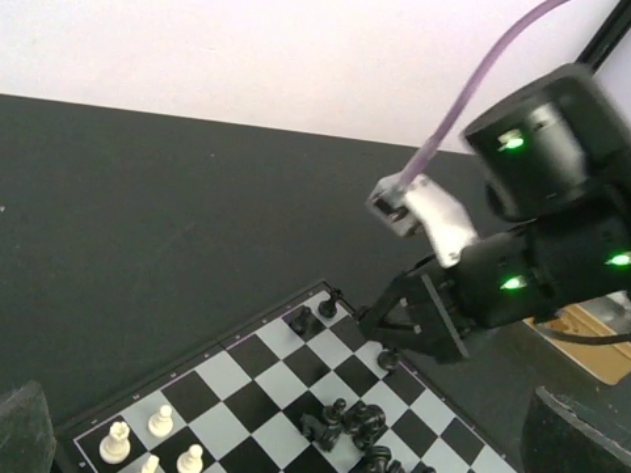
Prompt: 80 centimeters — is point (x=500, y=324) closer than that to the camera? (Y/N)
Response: Y.

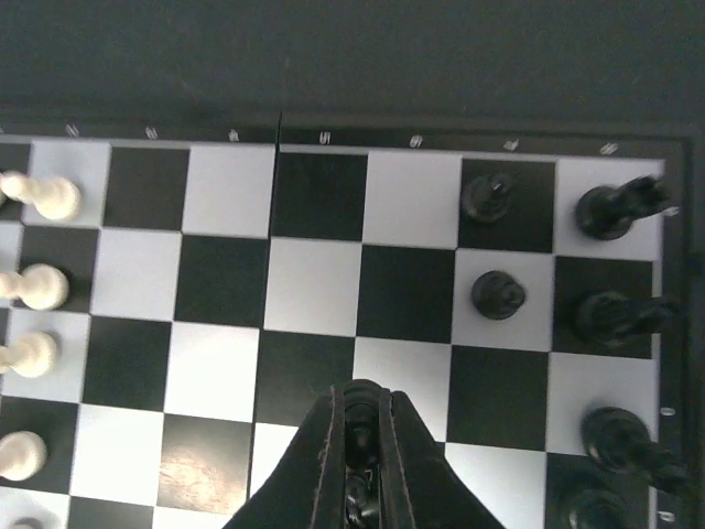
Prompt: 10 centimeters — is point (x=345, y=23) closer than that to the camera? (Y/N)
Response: N.

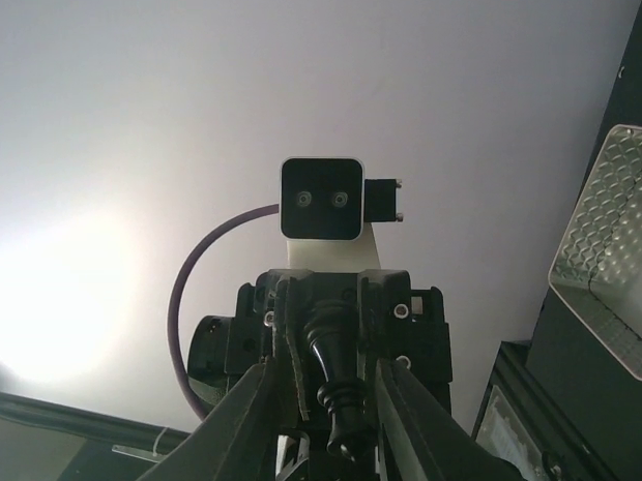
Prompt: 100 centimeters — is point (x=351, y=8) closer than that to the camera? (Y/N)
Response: Y.

